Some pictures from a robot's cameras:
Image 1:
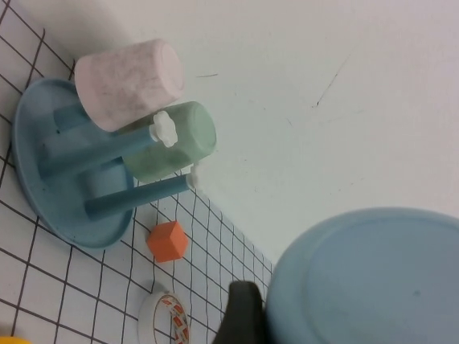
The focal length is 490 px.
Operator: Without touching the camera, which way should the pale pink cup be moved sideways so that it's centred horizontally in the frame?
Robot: Right.
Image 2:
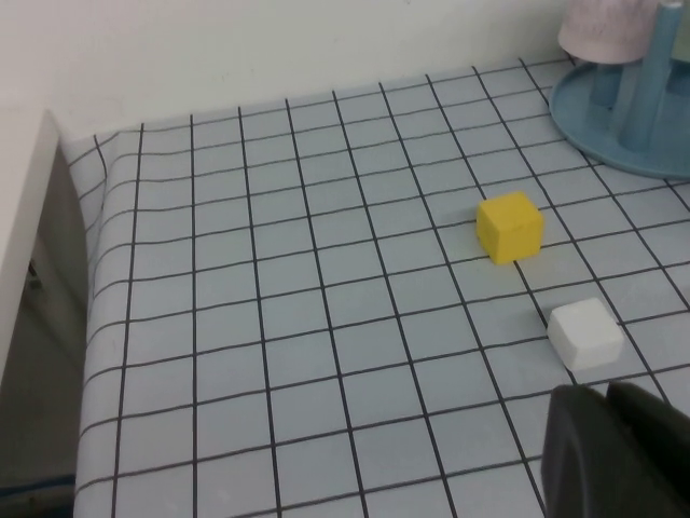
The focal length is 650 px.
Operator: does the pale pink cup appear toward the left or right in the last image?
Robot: Right.
